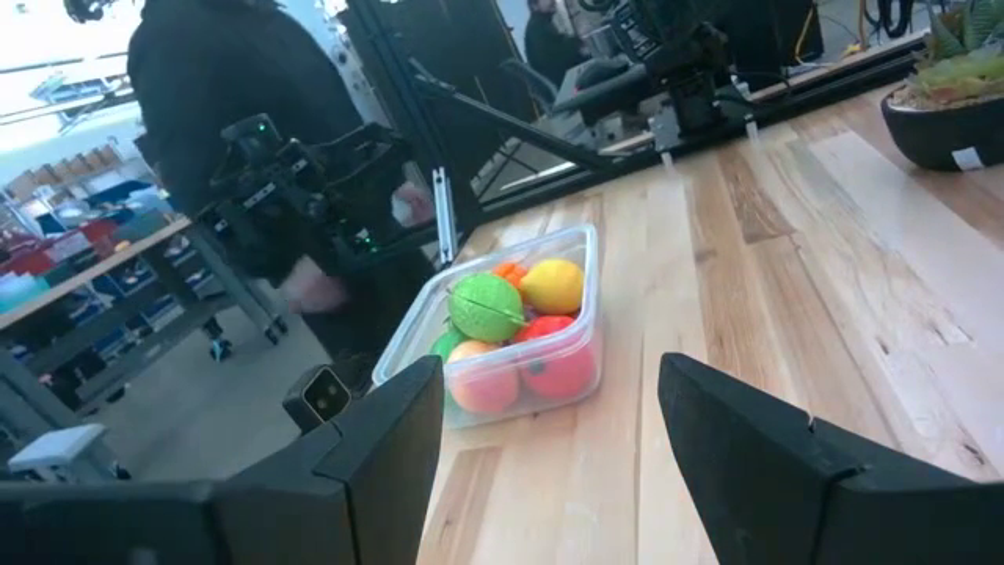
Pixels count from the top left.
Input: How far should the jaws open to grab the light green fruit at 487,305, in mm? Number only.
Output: 54
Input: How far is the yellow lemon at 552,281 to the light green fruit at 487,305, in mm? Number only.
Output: 56
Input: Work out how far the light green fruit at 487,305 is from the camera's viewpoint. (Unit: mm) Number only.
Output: 361
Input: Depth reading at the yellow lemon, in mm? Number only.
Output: 382
